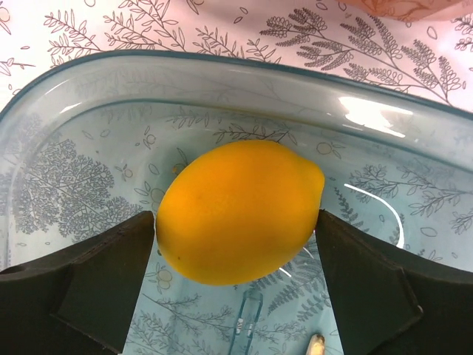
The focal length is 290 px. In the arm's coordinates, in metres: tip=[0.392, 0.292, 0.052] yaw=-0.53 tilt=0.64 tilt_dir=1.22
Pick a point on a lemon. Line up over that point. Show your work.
Lemon: at (239, 212)
Going straight down, the gripper lands at: (234, 218)
Error right in the image: about 0.006 m
Error up in the image: about 0.014 m
Image right, in the arm's axes = (cos(yaw), sin(yaw)) = (cos(-0.53), sin(-0.53)) = (0.863, -0.506)
Image up, in the arm's axes = (-sin(yaw), cos(yaw)) = (0.506, 0.863)
Move = error right * image right + error up * image up = 0.006 * (0.863, -0.506) + 0.014 * (0.506, 0.863) = (0.012, 0.009) m
New position = tip + move = (0.392, 0.292) + (0.012, 0.009) = (0.404, 0.301) m
Distance to move = sqrt(0.012^2 + 0.009^2) = 0.015 m
Lined up before moving (within 0.02 m)? 0.015 < 0.02, so yes
